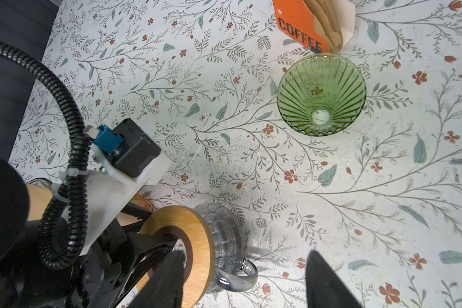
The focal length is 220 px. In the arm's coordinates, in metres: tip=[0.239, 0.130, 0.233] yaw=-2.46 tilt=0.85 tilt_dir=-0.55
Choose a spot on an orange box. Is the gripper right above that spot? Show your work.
Orange box: pixel (292, 16)
Going straight down, the gripper lands at: (302, 228)
Offset right in the picture ≈ 0.017 m (measured in the arm's xy plane; from this camera angle, the point appears left of the landing spot)
Offset up in the picture ≈ 0.273 m
Picture right, in the arm's axes = (cos(yaw), sin(yaw)) = (cos(-2.46), sin(-2.46)) = (-0.777, -0.630)
Picture up, in the arm's axes = (-sin(yaw), cos(yaw)) = (0.630, -0.777)
Move = offset right × picture right + offset up × picture up = 0.017 × (-0.777, -0.630) + 0.273 × (0.630, -0.777) = (0.159, -0.223) m
New position = tip + move = (0.239, 0.130) + (0.159, -0.223) = (0.398, -0.093) m
Distance to move = √(0.159² + (-0.223)²) = 0.274 m
Lined up (within 0.02 m)? 0.274 ≥ 0.02, so no
